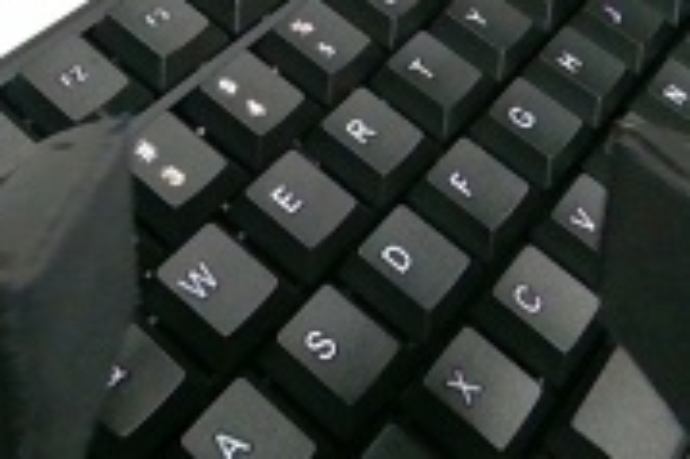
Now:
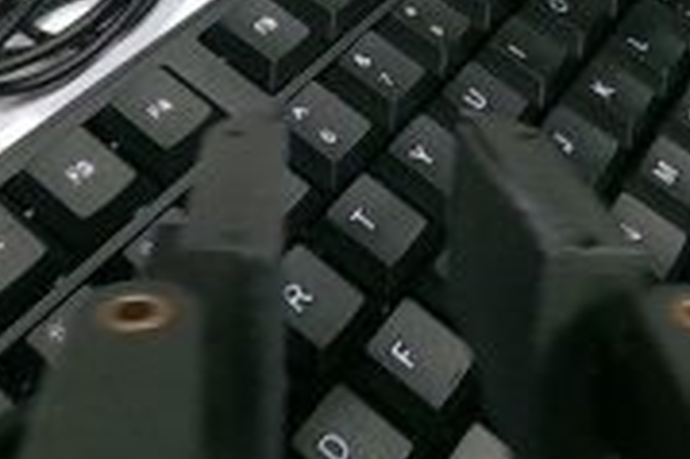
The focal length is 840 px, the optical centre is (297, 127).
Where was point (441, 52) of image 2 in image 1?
out of view
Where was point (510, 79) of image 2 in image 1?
out of view
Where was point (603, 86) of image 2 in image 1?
out of view
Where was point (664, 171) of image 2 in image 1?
out of view
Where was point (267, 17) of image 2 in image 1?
out of view
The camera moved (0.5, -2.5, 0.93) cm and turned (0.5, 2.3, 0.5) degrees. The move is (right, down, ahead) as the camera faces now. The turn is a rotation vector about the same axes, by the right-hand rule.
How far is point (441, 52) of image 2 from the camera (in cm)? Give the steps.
Same point in image 1: out of view, so can't triangulate
Depth ~ 17.0 cm
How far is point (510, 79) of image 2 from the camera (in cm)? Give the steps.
Same point in image 1: out of view, so can't triangulate
Depth ~ 17.1 cm
